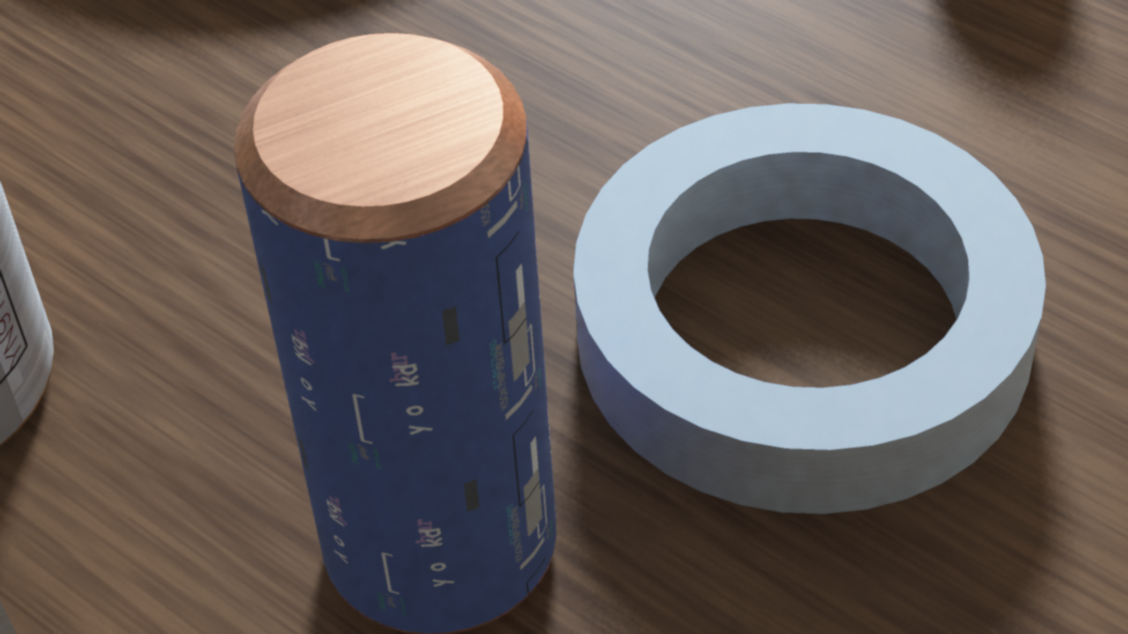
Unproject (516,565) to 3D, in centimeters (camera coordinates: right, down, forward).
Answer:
(-1.0, 5.3, 44.9)

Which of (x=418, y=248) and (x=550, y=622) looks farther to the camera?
(x=550, y=622)

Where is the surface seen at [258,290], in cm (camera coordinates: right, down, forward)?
(-7.7, -0.7, 53.0)

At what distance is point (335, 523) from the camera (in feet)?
1.433

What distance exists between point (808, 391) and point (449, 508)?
0.095m

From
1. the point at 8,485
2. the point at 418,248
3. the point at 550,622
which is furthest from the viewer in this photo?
the point at 8,485

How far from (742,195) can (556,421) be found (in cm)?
7.9

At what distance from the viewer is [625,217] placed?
1.670 ft

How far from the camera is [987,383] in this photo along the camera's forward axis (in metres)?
0.470

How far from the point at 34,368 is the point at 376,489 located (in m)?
0.122

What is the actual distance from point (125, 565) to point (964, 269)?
0.209 meters

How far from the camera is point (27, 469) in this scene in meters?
0.496

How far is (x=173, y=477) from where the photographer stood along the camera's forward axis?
49.2 cm

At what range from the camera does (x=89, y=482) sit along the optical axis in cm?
49.2

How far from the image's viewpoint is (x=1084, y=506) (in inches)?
18.76

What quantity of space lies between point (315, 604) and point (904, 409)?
0.139 m

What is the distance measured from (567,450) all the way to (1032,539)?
10.9 centimetres

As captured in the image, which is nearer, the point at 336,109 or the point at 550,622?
the point at 336,109

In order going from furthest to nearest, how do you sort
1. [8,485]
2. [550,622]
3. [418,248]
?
1. [8,485]
2. [550,622]
3. [418,248]

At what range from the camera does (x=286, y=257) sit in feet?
1.225

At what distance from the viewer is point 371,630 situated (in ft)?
1.516

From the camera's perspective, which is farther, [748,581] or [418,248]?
[748,581]

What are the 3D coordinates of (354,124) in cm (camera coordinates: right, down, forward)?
(-3.7, -3.4, 37.4)
